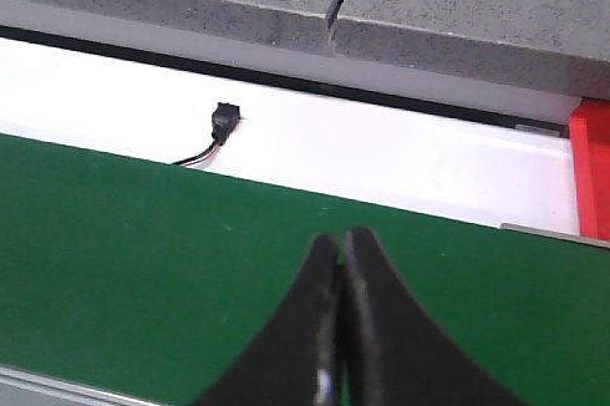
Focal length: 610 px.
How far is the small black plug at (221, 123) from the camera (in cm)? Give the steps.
True span ≈ 3.5 cm
Edge pixels: (214, 138), (232, 104)
Span in pixels = √((232 - 214)² + (138 - 104)²) = 38 px
Depth = focal length · true span / span in pixels = 610 · 3.5 / 38 = 56.2 cm
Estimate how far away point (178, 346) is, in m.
0.318
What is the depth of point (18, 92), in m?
0.565
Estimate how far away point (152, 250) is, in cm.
36.0
